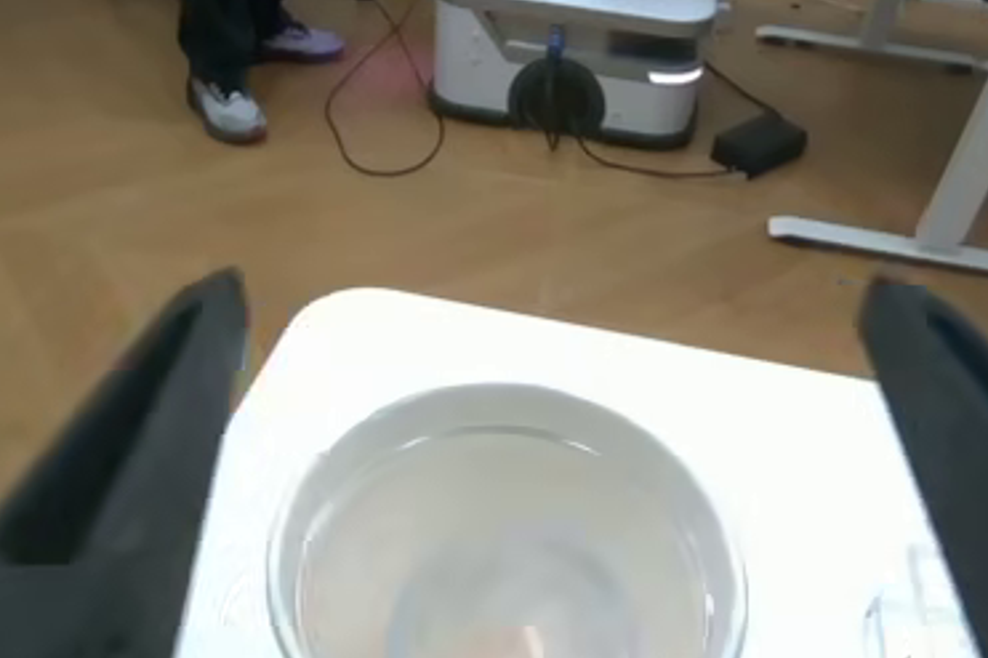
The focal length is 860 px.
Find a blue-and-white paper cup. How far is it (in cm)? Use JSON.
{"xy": [507, 579], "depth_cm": 14.8}
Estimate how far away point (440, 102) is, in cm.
187.1
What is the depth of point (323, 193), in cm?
163.5
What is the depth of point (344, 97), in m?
1.92
